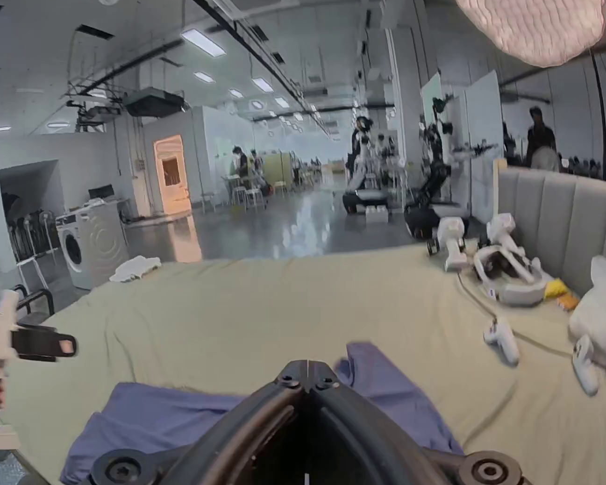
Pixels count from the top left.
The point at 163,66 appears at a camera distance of 588.2 centimeters.
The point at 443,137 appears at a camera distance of 225.5 centimeters.
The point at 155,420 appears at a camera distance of 38.1 centimeters.
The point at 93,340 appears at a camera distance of 64.1 centimeters.
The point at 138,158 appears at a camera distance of 675.7 centimeters.
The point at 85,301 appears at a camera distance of 94.2 centimeters.
